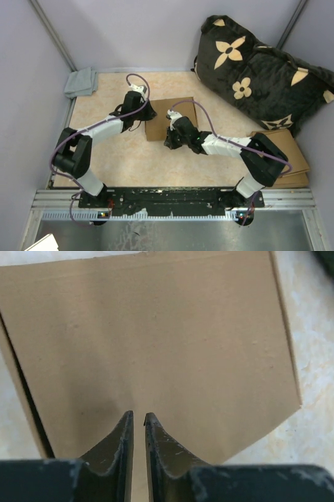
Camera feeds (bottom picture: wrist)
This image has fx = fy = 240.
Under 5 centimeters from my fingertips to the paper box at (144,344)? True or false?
False
